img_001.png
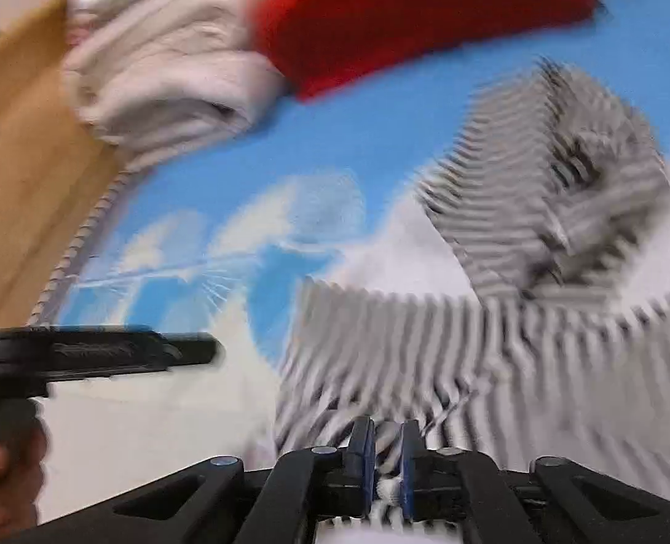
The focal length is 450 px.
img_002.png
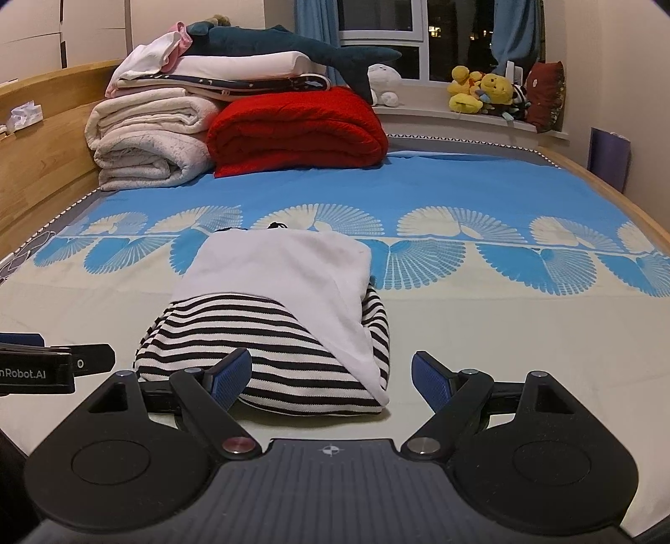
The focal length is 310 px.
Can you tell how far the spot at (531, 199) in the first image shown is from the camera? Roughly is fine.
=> 37 cm
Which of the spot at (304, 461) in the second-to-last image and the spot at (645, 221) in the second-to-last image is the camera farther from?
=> The spot at (645, 221) in the second-to-last image
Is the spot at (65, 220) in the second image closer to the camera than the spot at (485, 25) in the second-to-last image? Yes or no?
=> No
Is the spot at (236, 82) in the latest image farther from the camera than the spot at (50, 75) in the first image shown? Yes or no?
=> No
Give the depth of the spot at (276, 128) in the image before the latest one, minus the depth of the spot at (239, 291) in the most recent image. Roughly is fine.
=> 49 cm
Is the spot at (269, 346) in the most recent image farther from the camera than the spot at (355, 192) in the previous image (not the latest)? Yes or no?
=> No
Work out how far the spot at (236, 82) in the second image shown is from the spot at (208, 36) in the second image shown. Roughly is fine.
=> 30 cm
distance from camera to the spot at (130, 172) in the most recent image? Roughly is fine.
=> 95 cm
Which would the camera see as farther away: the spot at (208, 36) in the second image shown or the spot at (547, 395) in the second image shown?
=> The spot at (208, 36) in the second image shown
